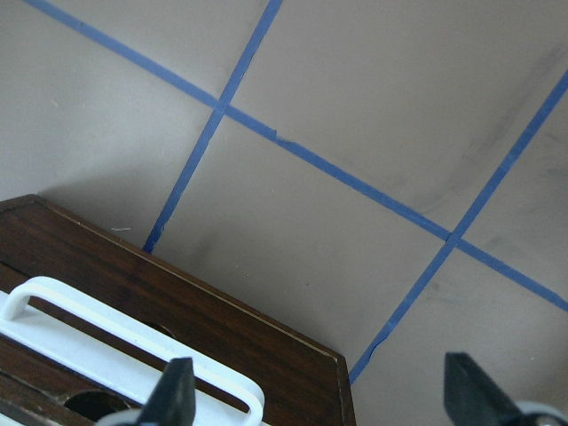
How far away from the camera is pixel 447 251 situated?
1.260ft

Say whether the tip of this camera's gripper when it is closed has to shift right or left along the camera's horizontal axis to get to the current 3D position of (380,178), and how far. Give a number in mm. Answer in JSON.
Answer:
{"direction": "right", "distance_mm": 72}

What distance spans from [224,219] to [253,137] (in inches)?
3.26

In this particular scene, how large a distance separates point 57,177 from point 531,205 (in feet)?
1.448

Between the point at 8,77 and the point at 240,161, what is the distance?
0.225m

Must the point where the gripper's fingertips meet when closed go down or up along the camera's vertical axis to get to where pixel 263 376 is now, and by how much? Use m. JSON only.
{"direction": "down", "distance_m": 0.072}

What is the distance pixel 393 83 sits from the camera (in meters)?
0.352

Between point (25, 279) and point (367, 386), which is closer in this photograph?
point (25, 279)

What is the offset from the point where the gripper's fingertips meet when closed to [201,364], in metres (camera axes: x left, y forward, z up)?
(0.064, 0.089, -0.033)

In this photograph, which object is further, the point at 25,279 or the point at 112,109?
the point at 112,109

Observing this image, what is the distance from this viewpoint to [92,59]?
0.363 m

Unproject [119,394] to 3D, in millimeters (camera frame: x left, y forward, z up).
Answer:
(100, 240, -108)

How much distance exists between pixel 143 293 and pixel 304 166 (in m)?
0.177

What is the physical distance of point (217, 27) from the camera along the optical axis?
35.0 centimetres

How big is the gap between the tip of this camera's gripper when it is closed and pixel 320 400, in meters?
0.201

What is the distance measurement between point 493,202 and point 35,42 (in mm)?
434

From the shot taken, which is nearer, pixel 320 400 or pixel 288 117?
pixel 320 400

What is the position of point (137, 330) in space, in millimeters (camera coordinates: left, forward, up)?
(91, 245, -72)

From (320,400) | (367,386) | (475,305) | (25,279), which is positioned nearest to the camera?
(25,279)

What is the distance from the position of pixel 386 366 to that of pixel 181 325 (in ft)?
0.708

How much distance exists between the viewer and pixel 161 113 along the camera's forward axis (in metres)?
0.370

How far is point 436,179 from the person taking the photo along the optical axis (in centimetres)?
36.9

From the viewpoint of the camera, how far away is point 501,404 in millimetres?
111

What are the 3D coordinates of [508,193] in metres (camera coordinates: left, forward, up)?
(-0.197, 0.368, 0.015)

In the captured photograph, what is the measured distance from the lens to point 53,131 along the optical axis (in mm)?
381

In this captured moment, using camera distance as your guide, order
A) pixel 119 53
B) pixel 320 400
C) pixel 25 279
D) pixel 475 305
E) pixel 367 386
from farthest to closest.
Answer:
1. pixel 367 386
2. pixel 475 305
3. pixel 119 53
4. pixel 320 400
5. pixel 25 279

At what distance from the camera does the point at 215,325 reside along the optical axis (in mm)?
352
